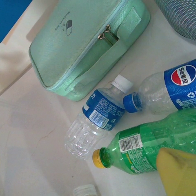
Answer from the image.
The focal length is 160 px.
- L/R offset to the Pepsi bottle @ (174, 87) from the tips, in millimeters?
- 116 millimeters to the right.
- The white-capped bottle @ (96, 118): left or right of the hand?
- It's right for the white-capped bottle @ (96, 118).
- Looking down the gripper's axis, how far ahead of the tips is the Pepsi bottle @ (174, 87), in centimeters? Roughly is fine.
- 11 centimeters along the approach axis.
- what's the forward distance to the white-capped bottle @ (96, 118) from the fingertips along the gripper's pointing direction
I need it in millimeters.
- 146 millimeters from the fingertips.
